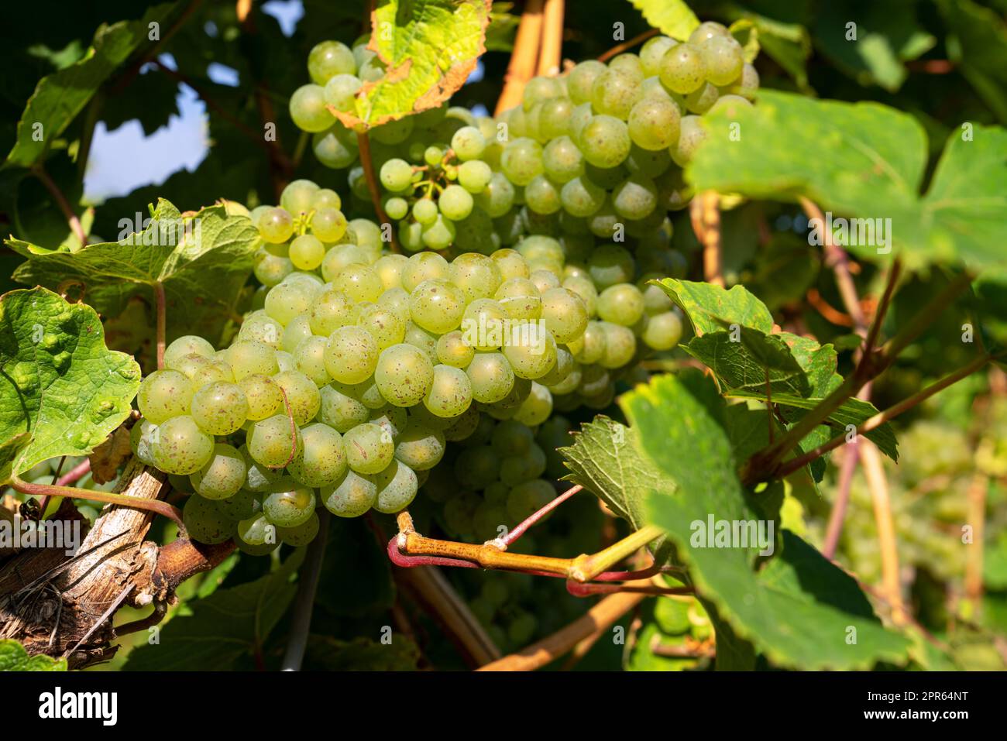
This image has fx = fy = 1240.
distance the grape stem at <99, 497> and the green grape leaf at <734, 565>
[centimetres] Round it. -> Taking depth into account, the grape stem at <99, 497> and the green grape leaf at <734, 565> are 14cm apart.
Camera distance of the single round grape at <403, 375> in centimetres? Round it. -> From the lens, the single round grape at <403, 375> is about 28cm away.
